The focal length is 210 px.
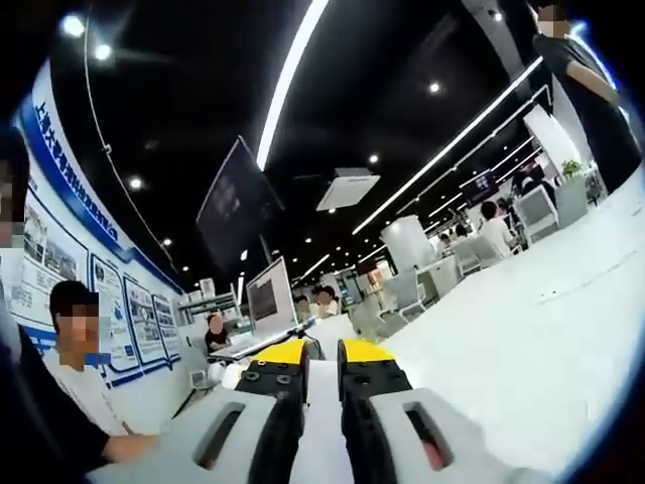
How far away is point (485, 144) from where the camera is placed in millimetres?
3693

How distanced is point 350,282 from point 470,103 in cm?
476.6

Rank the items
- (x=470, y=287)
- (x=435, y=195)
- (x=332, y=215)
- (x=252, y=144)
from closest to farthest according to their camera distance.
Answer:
1. (x=470, y=287)
2. (x=252, y=144)
3. (x=332, y=215)
4. (x=435, y=195)

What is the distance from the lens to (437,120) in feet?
8.963

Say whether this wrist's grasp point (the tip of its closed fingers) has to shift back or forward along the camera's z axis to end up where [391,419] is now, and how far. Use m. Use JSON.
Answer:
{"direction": "back", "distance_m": 0.078}

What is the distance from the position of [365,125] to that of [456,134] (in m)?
1.973

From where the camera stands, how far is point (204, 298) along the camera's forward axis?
396.8 centimetres

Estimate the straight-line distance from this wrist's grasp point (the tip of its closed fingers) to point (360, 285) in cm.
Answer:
511.2

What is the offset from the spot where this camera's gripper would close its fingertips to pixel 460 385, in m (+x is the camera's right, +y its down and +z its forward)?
(0.175, 0.135, 0.068)

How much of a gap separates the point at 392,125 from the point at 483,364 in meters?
3.257

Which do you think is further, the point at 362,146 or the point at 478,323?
the point at 362,146

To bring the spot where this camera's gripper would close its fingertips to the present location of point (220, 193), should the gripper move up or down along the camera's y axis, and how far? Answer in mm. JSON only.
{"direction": "up", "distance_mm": 279}

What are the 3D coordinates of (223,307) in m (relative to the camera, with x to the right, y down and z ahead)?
(-2.343, 1.450, 4.469)

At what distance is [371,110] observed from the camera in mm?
2337

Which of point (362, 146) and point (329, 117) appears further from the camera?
point (362, 146)

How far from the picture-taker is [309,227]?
484.3 centimetres

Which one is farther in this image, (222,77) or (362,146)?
(362,146)

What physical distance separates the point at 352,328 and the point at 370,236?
148.92 inches

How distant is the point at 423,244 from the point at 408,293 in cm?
403.9

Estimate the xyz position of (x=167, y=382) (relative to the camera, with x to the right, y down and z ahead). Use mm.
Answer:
(-2074, 1836, 1811)

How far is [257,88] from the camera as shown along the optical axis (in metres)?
1.594

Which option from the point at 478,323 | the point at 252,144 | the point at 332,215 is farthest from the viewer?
the point at 332,215

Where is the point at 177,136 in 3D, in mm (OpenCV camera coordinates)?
(-1552, -1165, 1662)

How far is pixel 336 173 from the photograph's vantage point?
3047mm

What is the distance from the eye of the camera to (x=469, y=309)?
1.557 ft

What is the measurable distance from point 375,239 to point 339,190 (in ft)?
8.352

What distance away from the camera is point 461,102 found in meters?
2.366
